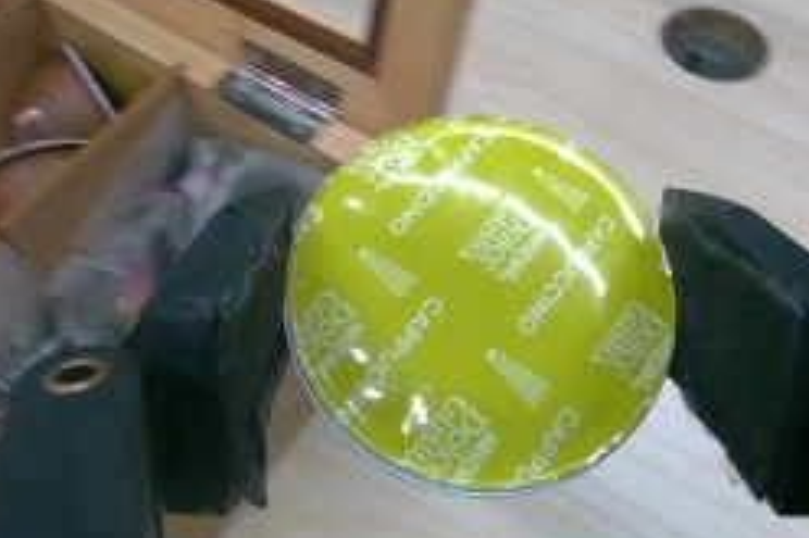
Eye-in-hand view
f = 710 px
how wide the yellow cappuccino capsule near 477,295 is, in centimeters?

4.6 centimeters

